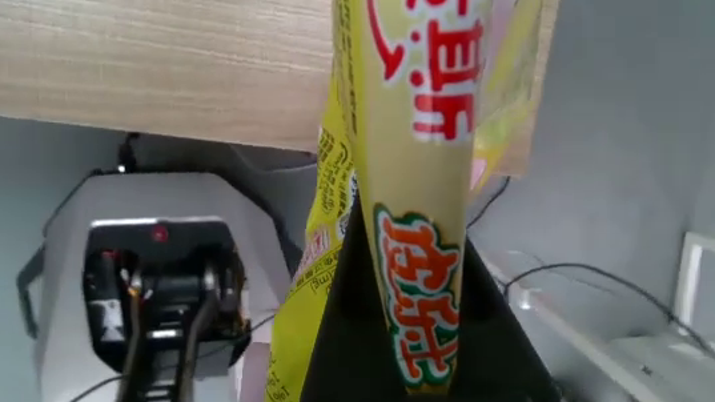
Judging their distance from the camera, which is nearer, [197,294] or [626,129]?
[197,294]

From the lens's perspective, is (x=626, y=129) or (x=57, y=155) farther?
(x=626, y=129)

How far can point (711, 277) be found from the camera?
1.466 m

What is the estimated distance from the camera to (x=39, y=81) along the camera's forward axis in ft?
1.058

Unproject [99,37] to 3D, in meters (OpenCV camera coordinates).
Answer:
(-0.191, -0.121, 0.322)

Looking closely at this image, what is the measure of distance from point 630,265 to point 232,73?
1483 mm

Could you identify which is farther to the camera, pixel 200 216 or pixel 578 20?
pixel 578 20

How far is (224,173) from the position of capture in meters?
1.060

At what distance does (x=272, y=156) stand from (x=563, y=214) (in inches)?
33.15

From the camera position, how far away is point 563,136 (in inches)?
47.02

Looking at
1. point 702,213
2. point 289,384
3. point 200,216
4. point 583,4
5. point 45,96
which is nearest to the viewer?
point 289,384

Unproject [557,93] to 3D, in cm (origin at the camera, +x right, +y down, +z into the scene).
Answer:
(54.1, -28.9, 117.3)

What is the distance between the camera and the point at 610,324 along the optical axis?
147.2 cm

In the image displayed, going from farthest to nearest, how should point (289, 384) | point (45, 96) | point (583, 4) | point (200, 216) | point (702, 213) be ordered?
point (702, 213) → point (583, 4) → point (200, 216) → point (45, 96) → point (289, 384)

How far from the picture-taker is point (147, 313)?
3.280 feet

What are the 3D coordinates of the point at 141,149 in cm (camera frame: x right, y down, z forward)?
(-50.1, -11.9, 101.2)

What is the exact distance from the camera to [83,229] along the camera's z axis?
944 mm

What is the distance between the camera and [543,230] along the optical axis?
4.113 feet

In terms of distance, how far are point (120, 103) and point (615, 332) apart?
1.662 metres

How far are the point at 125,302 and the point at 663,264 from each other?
1619 millimetres

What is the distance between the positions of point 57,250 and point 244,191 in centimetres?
42.9

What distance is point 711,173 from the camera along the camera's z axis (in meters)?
1.333

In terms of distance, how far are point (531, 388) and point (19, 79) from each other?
1.294 feet
